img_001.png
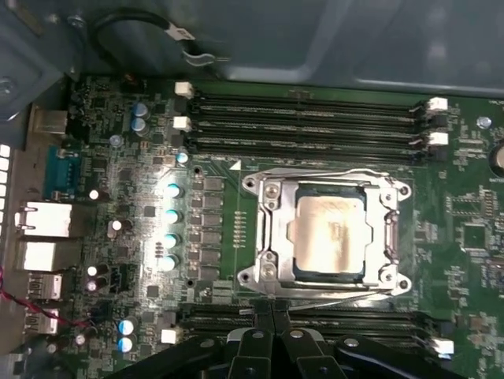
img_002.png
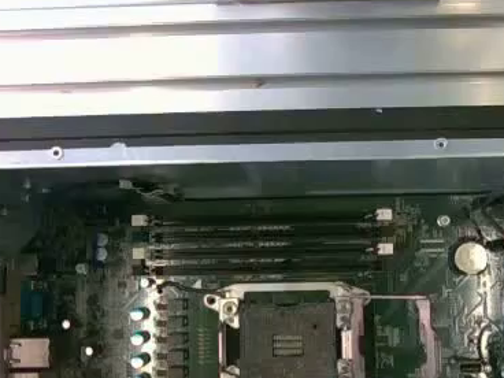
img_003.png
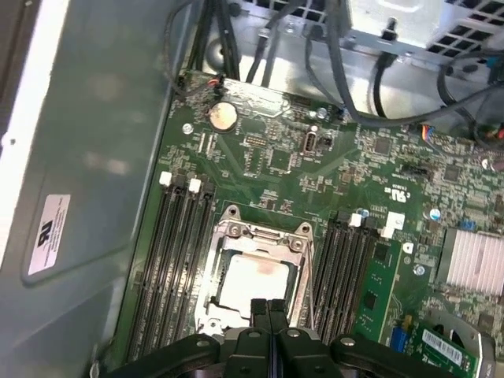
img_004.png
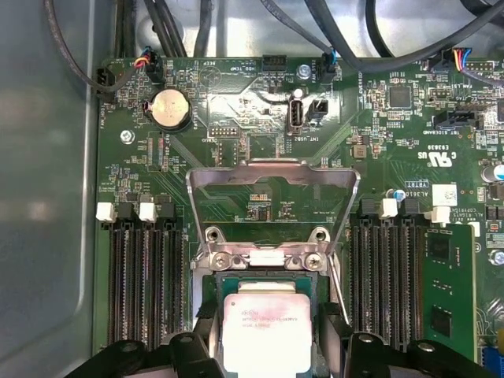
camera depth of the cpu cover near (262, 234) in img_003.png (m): 0.23
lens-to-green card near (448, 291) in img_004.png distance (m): 0.14
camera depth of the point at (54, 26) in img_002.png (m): 0.40
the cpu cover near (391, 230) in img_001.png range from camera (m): 0.18
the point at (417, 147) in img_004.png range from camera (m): 0.17
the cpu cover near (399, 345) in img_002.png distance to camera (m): 0.32
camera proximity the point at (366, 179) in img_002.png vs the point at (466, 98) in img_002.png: point at (366, 179) in img_002.png
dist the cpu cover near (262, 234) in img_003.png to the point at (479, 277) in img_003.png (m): 0.17
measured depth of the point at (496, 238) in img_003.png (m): 0.23
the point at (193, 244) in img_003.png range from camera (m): 0.23
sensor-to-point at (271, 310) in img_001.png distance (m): 0.14
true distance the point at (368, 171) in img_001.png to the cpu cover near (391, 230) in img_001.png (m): 0.04
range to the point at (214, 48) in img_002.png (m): 0.39
